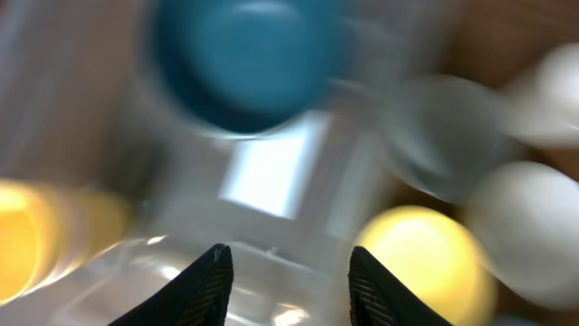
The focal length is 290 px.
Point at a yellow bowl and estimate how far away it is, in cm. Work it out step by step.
Pixel: (422, 245)
Opposite edges: (385, 212), (492, 308)
Apparent span = √((492 - 385)² + (308 - 212)²) = 144 px
Actual span ≈ 15.9 cm
Distance = focal length × actual span / apparent span = 290 × 15.9 / 144 = 32.0 cm
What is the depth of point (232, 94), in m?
0.301
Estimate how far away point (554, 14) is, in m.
0.347
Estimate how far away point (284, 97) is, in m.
0.299
